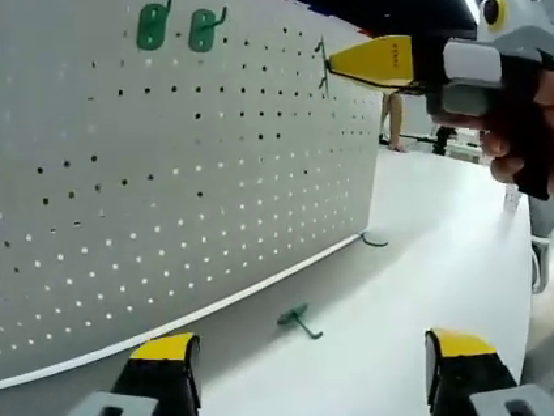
The surface at (184, 319) is how far from the surface at (141, 139)?
Best guess: 20.9 cm.
Depth of the surface at (323, 49) from the viewer?
32.2 cm.
quick q: the surface at (467, 323) under 47 cm from the cam? Write 1 for yes and 0 for no.
1
Guess how far the surface at (269, 355) is from the lens.
It's about 26.5 cm away.
Would you say the surface at (353, 284) or the surface at (141, 139) is farther from the camera?
The surface at (353, 284), I'd say.
